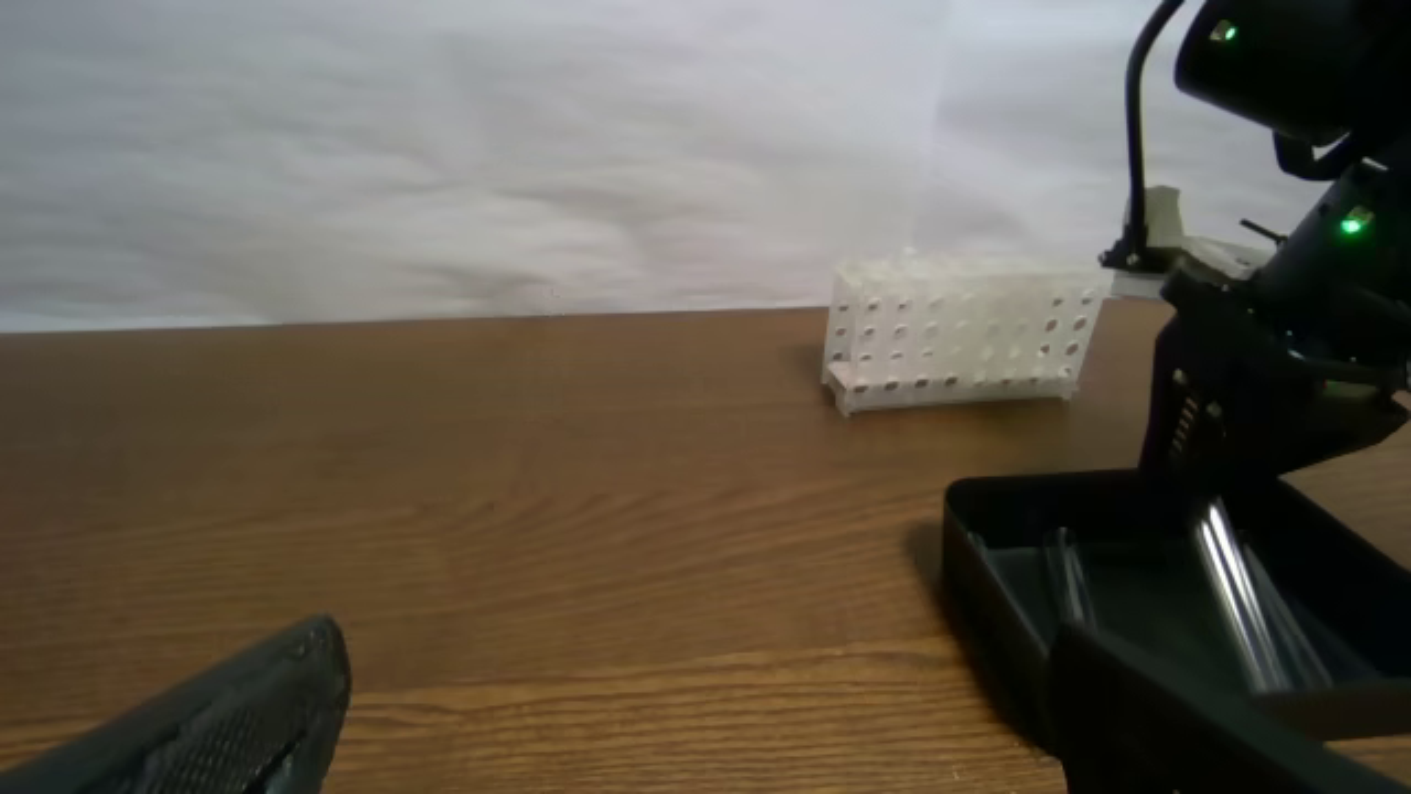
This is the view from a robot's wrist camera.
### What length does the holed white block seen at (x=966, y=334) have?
18.5 cm or so.

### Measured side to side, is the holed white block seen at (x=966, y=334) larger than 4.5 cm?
yes

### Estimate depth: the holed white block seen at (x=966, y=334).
47.7 cm or so.

